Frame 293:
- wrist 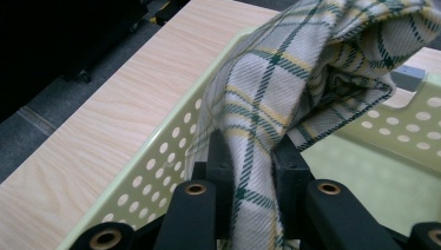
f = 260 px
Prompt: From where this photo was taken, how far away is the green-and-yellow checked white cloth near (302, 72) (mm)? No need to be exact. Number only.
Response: 77

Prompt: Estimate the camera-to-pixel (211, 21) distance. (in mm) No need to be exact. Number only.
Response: 381

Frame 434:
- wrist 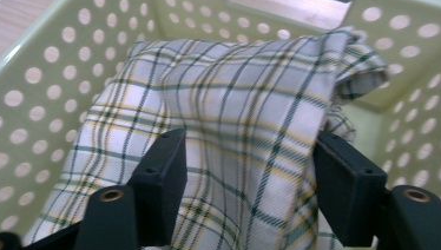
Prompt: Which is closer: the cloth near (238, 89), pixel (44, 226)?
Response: cloth near (238, 89)

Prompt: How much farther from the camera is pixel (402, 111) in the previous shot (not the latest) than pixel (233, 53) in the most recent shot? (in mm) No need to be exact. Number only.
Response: 59

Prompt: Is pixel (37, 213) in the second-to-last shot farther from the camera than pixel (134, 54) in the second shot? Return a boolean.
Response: true

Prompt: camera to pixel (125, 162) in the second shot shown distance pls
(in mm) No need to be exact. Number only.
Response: 145

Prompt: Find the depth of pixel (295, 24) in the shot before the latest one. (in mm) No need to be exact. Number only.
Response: 85

